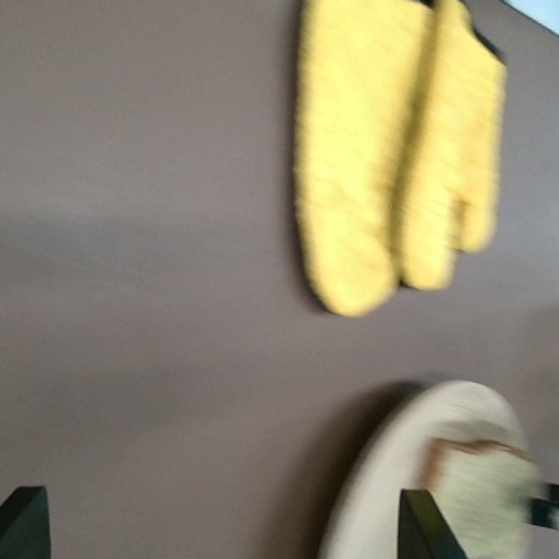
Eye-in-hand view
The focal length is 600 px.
Which way is the plate @ column 369, row 539 from the fingertips, left or right, and how far? Use millimetres.
Just about 92 millimeters right.
Given the gripper's current pointing direction, how far ahead of the fingertips is the plate @ column 369, row 539? Use millimetres.
Still 269 millimeters.
Up or down from the gripper's aim in the wrist cam: how far to the plate @ column 369, row 539? Use millimetres.
Shift 143 millimeters down to line up.
